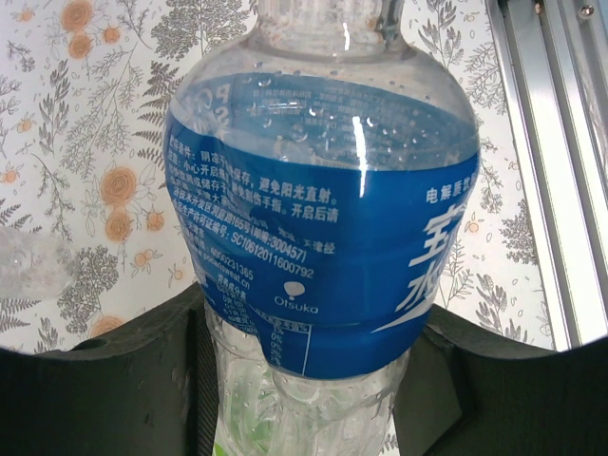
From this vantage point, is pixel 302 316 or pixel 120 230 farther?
pixel 120 230

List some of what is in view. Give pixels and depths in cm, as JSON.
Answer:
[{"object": "blue label", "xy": [323, 237], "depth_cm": 5.9}]

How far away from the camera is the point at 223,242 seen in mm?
67

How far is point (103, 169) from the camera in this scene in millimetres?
377

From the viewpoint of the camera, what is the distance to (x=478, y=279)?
30.2 cm

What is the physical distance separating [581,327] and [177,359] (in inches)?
12.62

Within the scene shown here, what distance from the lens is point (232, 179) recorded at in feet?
0.20

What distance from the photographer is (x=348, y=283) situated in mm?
62

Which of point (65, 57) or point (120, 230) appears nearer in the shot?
point (120, 230)

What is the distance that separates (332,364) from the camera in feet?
0.23

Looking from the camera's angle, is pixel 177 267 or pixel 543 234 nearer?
pixel 543 234

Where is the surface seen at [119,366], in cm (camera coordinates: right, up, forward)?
(-3.0, -2.2, 6.0)

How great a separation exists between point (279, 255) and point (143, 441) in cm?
4.8

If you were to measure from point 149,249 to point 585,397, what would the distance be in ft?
1.18

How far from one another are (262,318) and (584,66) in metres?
0.39

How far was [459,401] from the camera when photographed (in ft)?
0.20

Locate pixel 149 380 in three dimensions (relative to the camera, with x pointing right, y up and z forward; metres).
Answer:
(-0.029, -0.029, 0.071)

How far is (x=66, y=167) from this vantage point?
38.5cm
